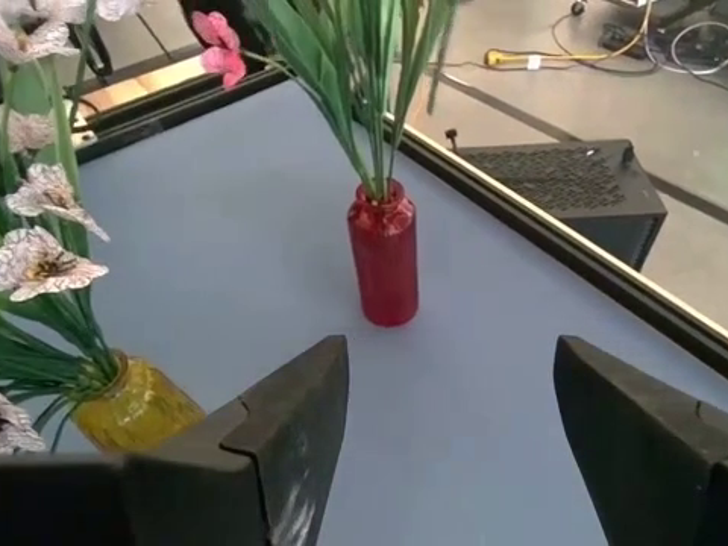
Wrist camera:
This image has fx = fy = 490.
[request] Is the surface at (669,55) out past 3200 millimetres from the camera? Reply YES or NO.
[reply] NO
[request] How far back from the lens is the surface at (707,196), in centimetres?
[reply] 175.9 centimetres
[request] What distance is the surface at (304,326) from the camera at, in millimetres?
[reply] 450 millimetres
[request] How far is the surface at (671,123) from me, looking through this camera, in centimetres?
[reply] 209.9 centimetres
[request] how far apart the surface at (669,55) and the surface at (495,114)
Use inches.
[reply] 42.6 inches
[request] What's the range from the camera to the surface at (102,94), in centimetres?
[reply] 76.7 centimetres
